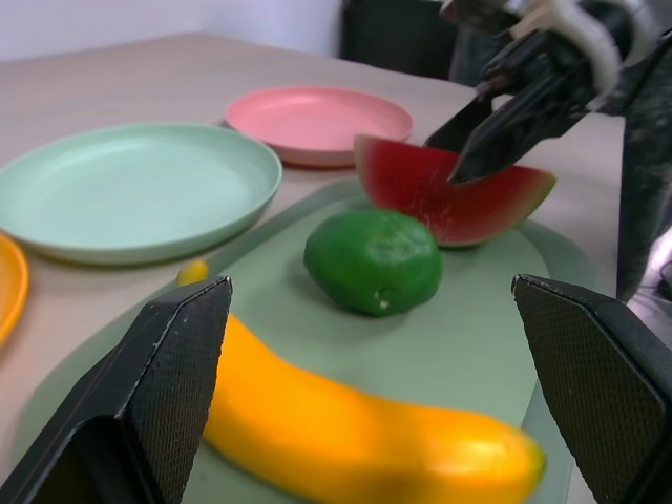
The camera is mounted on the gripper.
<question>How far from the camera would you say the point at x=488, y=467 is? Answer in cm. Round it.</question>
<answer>13</answer>
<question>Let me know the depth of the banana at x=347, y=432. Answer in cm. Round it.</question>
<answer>14</answer>
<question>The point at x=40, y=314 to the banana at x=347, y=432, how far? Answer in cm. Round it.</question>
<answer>18</answer>
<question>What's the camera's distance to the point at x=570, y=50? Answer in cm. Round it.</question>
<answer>22</answer>
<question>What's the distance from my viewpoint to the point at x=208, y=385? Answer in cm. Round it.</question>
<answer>8</answer>
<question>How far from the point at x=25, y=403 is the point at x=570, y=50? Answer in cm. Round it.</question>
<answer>31</answer>
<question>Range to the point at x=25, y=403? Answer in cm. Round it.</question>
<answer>17</answer>
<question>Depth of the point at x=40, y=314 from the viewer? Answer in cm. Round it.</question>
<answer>21</answer>
